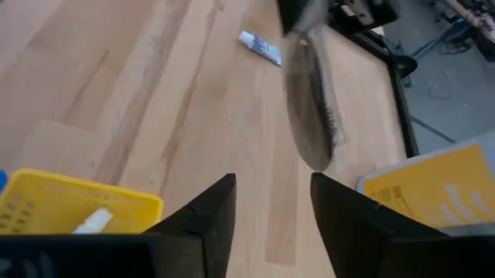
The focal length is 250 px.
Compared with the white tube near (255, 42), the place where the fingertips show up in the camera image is lower.
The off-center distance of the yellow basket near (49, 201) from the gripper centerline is 0.187 meters left.
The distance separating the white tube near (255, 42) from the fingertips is 0.385 meters.
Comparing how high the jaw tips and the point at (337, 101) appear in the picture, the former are lower.
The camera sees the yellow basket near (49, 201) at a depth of 0.219 meters.
